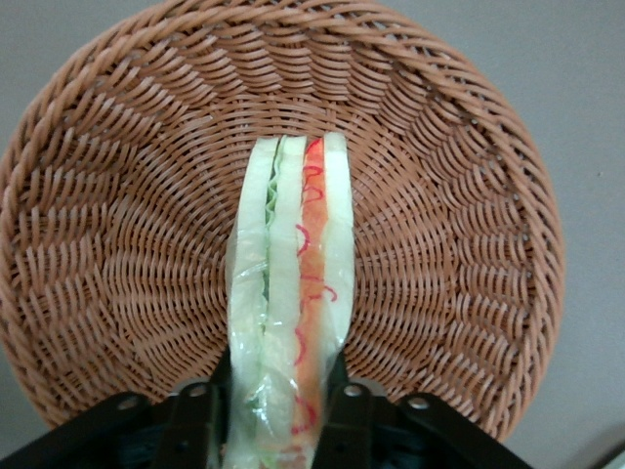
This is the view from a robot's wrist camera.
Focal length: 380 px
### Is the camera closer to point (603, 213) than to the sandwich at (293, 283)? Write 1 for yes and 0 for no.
0

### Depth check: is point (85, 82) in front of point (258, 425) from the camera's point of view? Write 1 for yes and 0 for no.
0

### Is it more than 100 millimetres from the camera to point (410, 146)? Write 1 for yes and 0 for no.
1

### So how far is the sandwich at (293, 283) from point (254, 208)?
36 millimetres.

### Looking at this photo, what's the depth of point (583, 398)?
262 millimetres.

